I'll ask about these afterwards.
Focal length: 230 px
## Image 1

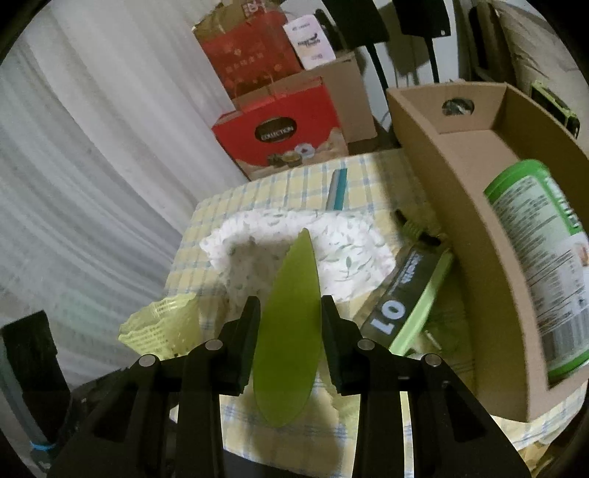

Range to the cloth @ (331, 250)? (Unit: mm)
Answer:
207 mm
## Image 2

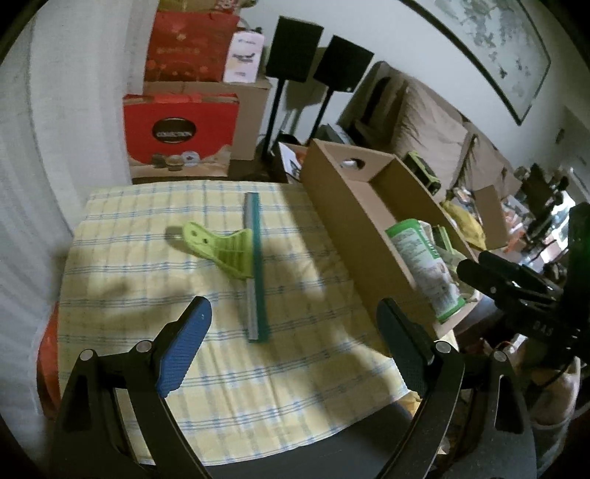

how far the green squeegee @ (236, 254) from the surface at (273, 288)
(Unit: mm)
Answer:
67 mm
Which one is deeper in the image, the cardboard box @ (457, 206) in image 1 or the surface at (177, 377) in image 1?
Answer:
The cardboard box @ (457, 206) in image 1
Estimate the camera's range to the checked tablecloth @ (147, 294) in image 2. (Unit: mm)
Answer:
223 mm
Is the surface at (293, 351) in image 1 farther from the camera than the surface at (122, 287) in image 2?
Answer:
No
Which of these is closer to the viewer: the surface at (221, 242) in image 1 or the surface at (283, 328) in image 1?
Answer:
The surface at (283, 328) in image 1
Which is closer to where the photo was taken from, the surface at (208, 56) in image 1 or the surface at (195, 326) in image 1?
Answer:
The surface at (195, 326) in image 1
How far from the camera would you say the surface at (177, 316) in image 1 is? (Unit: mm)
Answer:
150 mm
